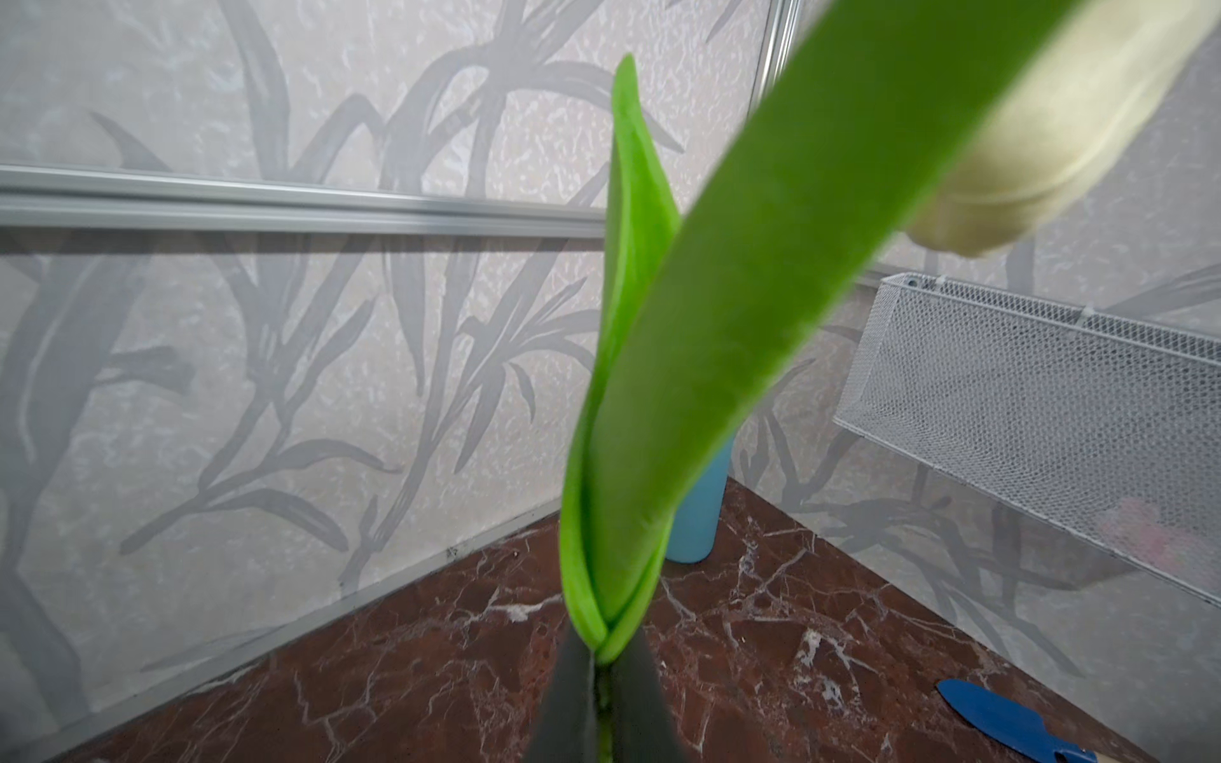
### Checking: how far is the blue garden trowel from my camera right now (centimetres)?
43.7

